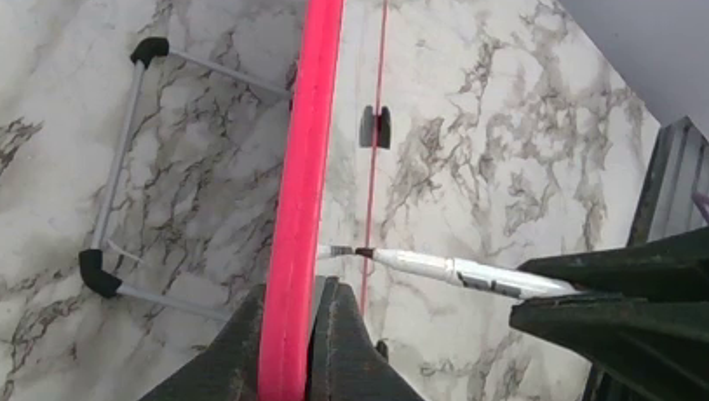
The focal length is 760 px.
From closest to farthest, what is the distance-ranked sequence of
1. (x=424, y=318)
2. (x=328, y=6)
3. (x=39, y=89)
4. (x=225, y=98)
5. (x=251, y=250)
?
(x=328, y=6) < (x=39, y=89) < (x=251, y=250) < (x=225, y=98) < (x=424, y=318)

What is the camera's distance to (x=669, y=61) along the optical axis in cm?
82.0

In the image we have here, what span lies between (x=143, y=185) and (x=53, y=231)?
5.6 cm

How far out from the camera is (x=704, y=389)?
10.78 inches

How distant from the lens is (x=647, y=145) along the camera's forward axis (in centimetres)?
78.5

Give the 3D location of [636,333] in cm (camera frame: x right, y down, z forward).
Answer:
(9.9, 4.7, 26.6)

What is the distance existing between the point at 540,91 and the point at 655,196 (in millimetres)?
158

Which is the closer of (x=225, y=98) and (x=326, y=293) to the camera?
(x=326, y=293)

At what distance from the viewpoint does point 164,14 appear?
17.54 inches

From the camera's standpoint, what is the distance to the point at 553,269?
0.279m

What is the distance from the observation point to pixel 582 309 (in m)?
0.266

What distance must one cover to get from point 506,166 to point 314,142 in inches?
20.15

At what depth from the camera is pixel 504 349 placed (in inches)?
20.27

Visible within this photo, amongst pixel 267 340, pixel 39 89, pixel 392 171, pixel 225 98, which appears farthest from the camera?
pixel 392 171

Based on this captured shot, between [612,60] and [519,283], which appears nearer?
[519,283]

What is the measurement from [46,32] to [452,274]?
10.11 inches

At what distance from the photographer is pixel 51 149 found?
0.365m

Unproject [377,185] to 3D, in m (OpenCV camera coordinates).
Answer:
(0.014, -0.010, 0.503)

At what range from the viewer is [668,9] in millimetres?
788

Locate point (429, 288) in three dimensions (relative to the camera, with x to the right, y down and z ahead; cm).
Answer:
(4.8, 5.7, 49.3)

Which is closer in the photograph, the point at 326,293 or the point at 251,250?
the point at 326,293

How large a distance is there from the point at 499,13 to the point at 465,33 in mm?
70

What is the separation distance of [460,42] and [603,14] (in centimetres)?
26.4
